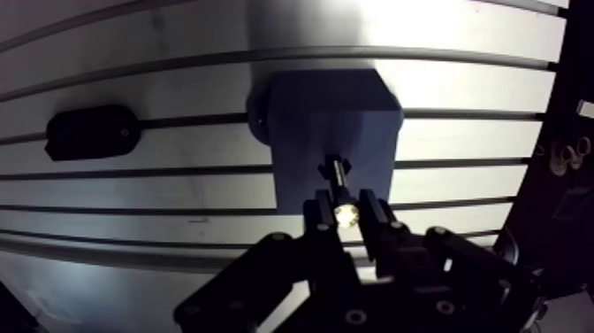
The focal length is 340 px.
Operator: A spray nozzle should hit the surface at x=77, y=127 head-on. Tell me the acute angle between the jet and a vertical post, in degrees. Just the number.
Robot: 34
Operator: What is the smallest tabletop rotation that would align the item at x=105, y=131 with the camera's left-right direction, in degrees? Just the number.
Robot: 1
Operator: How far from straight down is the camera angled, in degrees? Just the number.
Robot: 36
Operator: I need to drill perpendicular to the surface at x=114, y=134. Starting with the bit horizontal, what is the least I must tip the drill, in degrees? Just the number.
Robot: 75
